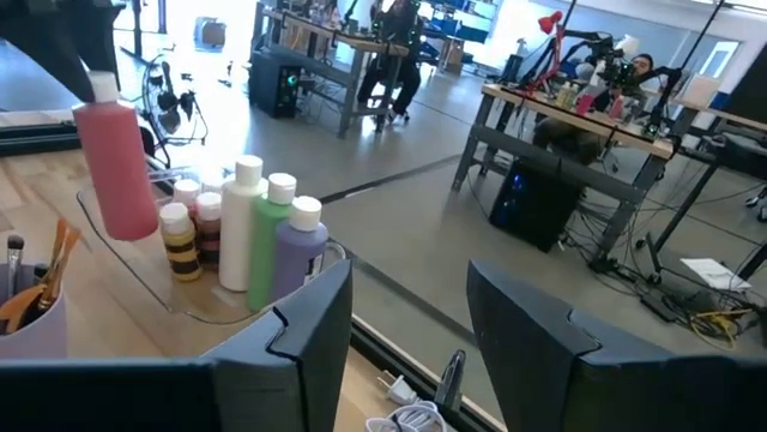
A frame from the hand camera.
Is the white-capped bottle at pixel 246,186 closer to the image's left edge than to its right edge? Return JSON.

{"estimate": "yes"}

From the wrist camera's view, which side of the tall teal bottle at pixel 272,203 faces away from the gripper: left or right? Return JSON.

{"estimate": "left"}

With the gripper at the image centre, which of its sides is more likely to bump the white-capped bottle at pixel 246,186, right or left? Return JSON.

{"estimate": "left"}

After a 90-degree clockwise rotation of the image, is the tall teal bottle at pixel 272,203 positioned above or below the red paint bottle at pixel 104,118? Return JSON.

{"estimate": "below"}

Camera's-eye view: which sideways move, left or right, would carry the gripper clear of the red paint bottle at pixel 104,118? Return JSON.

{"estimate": "right"}

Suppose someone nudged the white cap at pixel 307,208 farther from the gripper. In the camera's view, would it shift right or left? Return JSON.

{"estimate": "left"}

